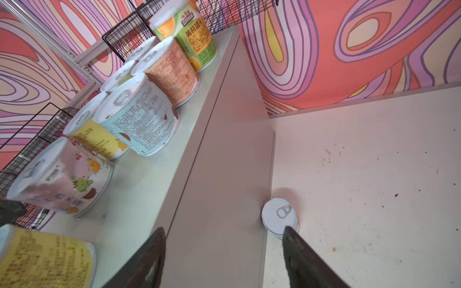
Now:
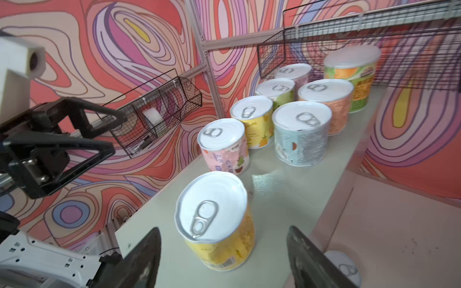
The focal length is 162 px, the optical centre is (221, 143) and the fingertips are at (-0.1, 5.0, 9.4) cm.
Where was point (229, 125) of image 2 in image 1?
[51, 149]
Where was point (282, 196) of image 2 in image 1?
[132, 201]
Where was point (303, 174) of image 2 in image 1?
[156, 161]
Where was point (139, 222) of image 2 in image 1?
out of view
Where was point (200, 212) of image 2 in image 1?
out of view
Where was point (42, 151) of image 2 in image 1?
out of view
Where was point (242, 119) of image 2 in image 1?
[71, 133]
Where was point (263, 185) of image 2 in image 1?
[117, 198]
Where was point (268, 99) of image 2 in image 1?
[104, 93]
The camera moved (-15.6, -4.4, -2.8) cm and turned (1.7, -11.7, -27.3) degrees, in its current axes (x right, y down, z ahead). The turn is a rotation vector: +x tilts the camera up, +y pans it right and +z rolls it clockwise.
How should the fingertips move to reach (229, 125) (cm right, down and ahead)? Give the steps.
Match in image 1: (51, 149)
Lens distortion: small
With the camera's turn undone = (51, 149) rotated by (-1.7, 11.7, 27.3) degrees = (120, 93)
Disparity in x = 120 - 229 = -109 px
Pixels from centre = 120 - 221 = -101 px
Depth = (focal length * move right - pixels from centre * move ahead) / disparity = (162 * (-15.6) - (-101) * (-2.8)) / (-109) = (-2527.2 - 282.8) / (-109) = -2810 / (-109) = 25.8 cm
Right of the camera: about 1.3 cm
Down from the camera: about -2.7 cm
Offset = (right, down, depth) - fingertips = (1.3, -2.7, 25.8) - (-0.1, 5.0, 9.4) = (1.4, -7.7, 16.4) cm
Between the fingers? no
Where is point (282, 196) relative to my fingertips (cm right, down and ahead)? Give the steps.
Match in image 1: (132, 201)
Lens distortion: small
With the camera's turn undone = (132, 201) rotated by (-1.7, 11.7, 27.3) degrees = (154, 164)
Disparity in x = 154 - 282 = -128 px
Pixels from centre = 154 - 221 = -67 px
Depth = (focal length * move right - pixels from centre * move ahead) / disparity = (162 * (-15.6) - (-67) * (-2.8)) / (-128) = (-2527.2 - 187.6) / (-128) = -2714.8 / (-128) = 21.2 cm
Right of the camera: about 8.0 cm
Down from the camera: about 6.6 cm
Offset = (right, down, depth) - fingertips = (8.0, 6.6, 21.2) - (-0.1, 5.0, 9.4) = (8.1, 1.6, 11.8) cm
Between the fingers? no
